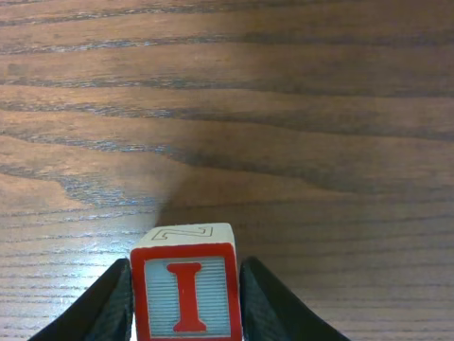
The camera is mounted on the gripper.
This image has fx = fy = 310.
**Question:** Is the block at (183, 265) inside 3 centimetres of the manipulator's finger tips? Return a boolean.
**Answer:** true

